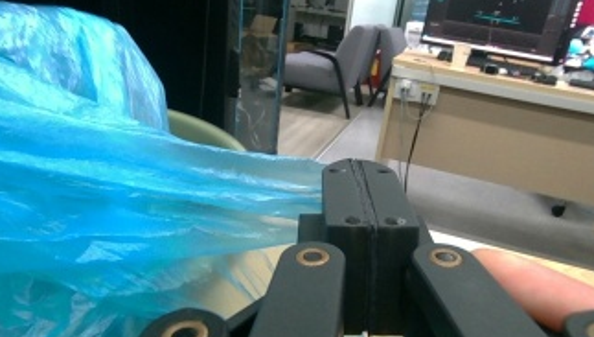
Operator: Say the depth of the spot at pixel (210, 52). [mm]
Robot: It's about 1465 mm away.
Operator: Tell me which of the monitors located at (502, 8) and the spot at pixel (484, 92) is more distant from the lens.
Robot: The monitors located at (502, 8) sits farther back.
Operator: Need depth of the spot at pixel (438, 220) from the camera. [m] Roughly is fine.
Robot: Approximately 1.99 m.
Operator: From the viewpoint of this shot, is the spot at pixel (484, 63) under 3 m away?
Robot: yes
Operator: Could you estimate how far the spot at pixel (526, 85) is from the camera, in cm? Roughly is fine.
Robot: The spot at pixel (526, 85) sits about 141 cm away.
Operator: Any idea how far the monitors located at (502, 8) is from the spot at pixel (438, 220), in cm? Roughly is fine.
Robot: Somewhere around 104 cm.
